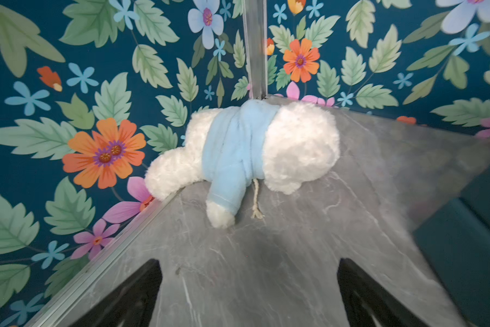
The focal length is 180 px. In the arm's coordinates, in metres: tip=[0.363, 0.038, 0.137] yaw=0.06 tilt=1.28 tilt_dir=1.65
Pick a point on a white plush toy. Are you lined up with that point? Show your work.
White plush toy: pixel (276, 143)
Going straight down, the gripper lands at: (260, 316)
Error right in the picture ≈ 0.026 m
Error up in the picture ≈ 0.131 m
Picture right, in the arm's axes = (cos(yaw), sin(yaw)) = (cos(0.06), sin(0.06)) = (0.998, 0.060)
Picture up, in the arm's axes = (-sin(yaw), cos(yaw)) = (-0.060, 0.998)
Move = error right * picture right + error up * picture up = 0.026 * (0.998, 0.060) + 0.131 * (-0.060, 0.998) = (0.018, 0.132) m
Target = tip + move = (0.363, 0.038) + (0.018, 0.132) = (0.381, 0.170) m
Length of the move = sqrt(0.018^2 + 0.132^2) = 0.133 m
Lined up (within 0.02 m)? 0.133 >= 0.02, so no
